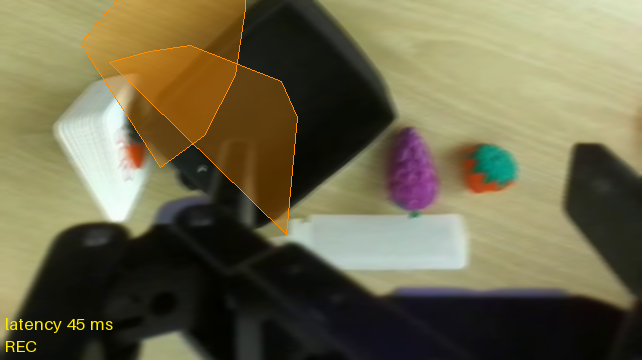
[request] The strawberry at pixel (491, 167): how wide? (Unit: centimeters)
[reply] 4.6 cm
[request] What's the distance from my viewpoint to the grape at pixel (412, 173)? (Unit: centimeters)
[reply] 51.8 cm
